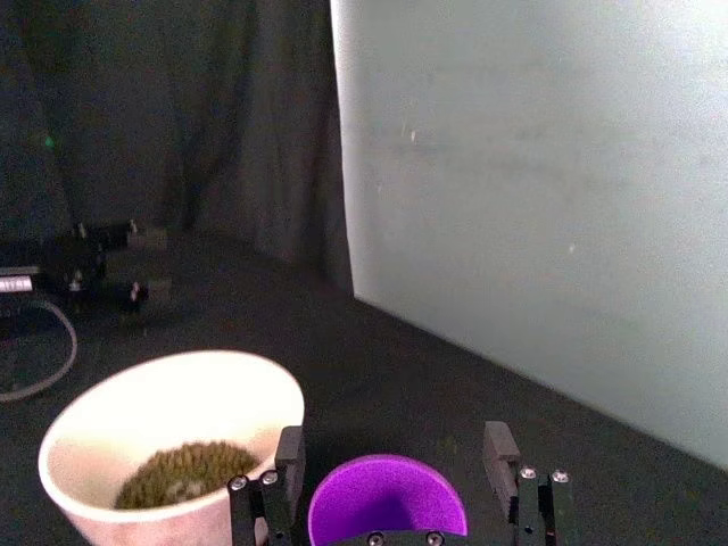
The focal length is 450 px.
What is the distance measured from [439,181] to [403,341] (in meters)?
0.42

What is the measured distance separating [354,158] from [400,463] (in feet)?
2.72

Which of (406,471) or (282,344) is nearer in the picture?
(406,471)

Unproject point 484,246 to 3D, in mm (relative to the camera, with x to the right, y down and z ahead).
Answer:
(205, -46, 761)

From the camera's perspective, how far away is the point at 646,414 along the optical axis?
629 millimetres

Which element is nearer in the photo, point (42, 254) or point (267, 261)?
point (42, 254)

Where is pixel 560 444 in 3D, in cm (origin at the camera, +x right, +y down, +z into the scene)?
(14.7, 12.7, 33.1)

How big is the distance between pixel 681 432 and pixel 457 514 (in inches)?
23.49

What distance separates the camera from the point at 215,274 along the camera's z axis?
0.66m

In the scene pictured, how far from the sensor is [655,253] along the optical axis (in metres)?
0.57

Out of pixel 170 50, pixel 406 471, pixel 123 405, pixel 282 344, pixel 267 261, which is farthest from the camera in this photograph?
pixel 170 50

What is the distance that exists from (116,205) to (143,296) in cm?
52.7

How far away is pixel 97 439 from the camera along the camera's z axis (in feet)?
0.85

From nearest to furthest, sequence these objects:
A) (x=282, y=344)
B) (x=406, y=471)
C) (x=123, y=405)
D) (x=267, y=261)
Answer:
(x=406, y=471) → (x=123, y=405) → (x=282, y=344) → (x=267, y=261)

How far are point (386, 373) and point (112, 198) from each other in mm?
639

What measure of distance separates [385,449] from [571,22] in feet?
1.91

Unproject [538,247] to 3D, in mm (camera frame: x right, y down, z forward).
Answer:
(270, -40, 688)

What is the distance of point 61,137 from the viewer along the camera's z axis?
72.4 centimetres

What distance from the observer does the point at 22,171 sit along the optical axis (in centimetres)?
71.0

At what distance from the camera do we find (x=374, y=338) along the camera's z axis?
47.7 centimetres

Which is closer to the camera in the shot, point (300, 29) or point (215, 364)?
point (215, 364)

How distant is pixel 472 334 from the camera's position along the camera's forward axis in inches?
32.56

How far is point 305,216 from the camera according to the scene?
92.0 centimetres
